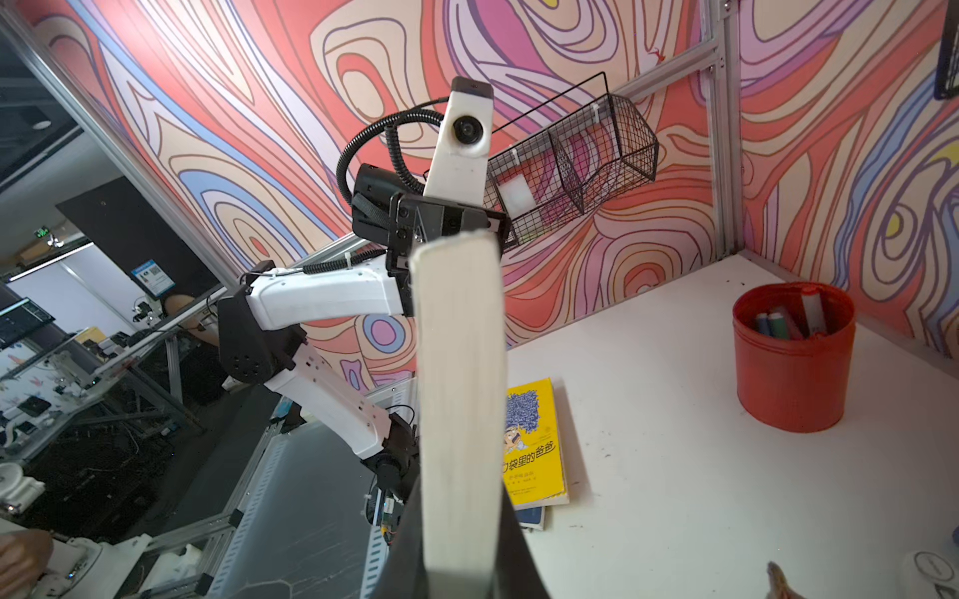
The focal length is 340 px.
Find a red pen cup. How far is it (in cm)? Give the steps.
Position in the image: (794, 363)
Endpoints: (794, 282), (794, 432)
Apparent size = 432 − 282 = 150 px
True size ≈ 18.2 cm
Depth = focal length × true size ÷ apparent size = 340 × 18.2 ÷ 150 = 41.3 cm
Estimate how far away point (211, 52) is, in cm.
55.6
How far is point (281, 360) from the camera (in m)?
0.427
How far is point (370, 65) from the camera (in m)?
0.576
